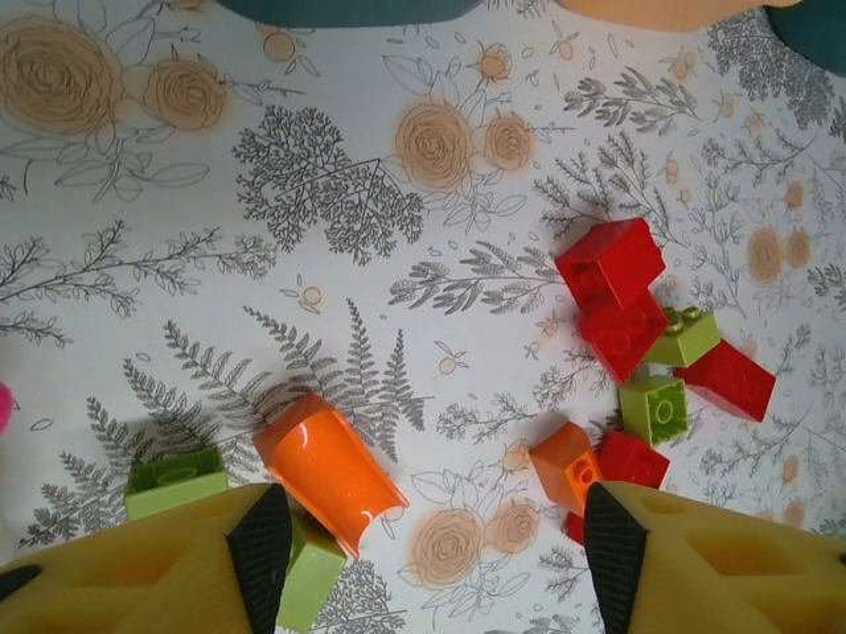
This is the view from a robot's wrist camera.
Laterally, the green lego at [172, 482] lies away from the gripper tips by 88 millimeters left.
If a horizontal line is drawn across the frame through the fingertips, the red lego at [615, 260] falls above it.
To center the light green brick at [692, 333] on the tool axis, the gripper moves 142 millimeters right and 58 millimeters down.
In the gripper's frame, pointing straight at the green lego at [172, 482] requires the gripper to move down.
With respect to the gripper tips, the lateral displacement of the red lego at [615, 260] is 90 millimeters right.
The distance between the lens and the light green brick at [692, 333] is 279 millimeters.
